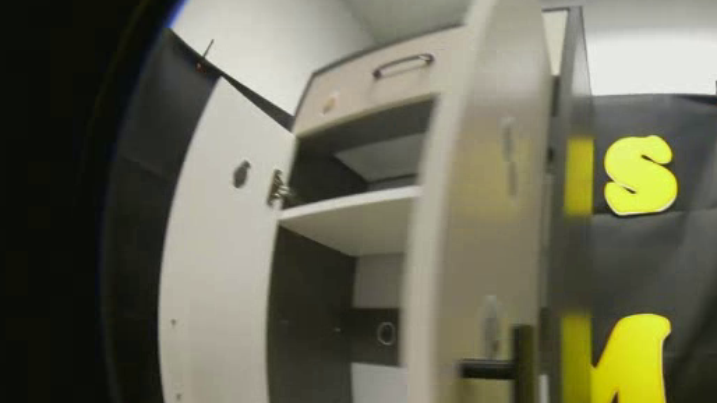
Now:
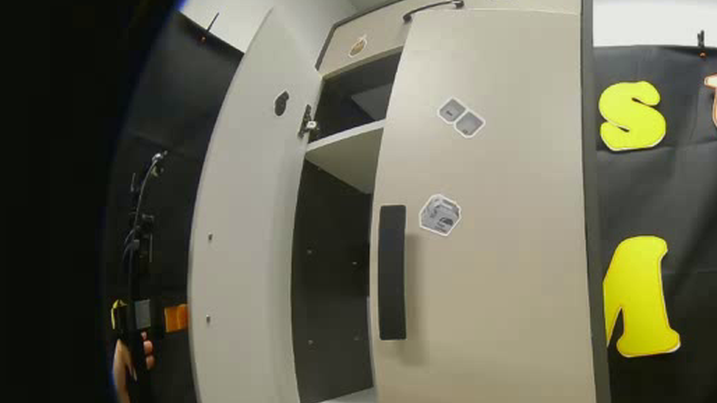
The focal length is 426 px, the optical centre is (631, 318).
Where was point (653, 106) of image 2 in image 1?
[664, 165]
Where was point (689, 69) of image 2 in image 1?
[706, 121]
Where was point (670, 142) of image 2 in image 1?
[681, 206]
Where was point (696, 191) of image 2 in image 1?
[707, 262]
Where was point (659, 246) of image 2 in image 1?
[661, 325]
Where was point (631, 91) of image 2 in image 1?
[640, 147]
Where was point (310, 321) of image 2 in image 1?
[287, 397]
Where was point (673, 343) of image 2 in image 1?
out of view
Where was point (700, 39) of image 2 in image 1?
out of view
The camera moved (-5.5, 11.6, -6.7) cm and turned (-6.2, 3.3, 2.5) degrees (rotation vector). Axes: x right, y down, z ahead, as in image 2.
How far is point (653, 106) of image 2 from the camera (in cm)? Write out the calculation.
In image 1: (664, 165)
Lens distortion: too large to triangulate
Depth by eye ≈ 110.4 cm
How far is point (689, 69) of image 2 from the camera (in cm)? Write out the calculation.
In image 1: (706, 121)
Lens distortion: too large to triangulate
Depth by eye ≈ 113.6 cm
